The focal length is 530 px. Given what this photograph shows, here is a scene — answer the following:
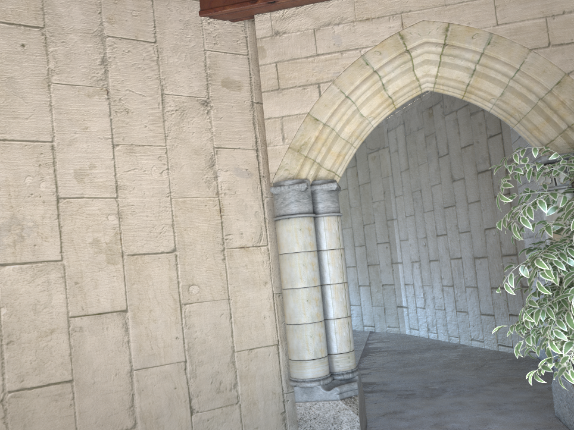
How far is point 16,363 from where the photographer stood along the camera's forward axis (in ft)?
9.11

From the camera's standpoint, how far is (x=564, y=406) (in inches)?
131

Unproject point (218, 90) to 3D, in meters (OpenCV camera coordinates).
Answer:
(-0.46, -0.84, 3.60)

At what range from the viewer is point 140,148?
3.28 meters

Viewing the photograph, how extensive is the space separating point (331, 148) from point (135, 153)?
129 centimetres

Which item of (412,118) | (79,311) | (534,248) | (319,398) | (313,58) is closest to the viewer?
(534,248)

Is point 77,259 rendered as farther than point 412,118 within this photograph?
No

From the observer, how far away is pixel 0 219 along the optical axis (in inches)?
112

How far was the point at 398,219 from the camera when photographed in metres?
8.07

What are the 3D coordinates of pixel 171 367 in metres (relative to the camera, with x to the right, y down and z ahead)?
(-0.71, 0.93, 3.18)

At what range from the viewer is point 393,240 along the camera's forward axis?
8.24m

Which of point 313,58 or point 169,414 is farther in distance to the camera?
point 313,58

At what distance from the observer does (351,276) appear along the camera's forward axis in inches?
361

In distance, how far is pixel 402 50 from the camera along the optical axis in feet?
11.3

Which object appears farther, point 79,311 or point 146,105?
point 146,105

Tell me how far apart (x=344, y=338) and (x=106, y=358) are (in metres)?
1.51

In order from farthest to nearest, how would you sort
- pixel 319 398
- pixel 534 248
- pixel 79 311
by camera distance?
1. pixel 319 398
2. pixel 79 311
3. pixel 534 248

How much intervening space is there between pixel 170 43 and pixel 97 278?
62.2 inches

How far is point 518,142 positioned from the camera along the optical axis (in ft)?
17.7

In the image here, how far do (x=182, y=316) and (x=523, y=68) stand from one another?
2612 millimetres

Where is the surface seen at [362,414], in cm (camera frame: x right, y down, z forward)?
(51, 135, 352)

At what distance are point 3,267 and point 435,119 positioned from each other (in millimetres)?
5650

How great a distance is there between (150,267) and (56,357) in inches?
28.1
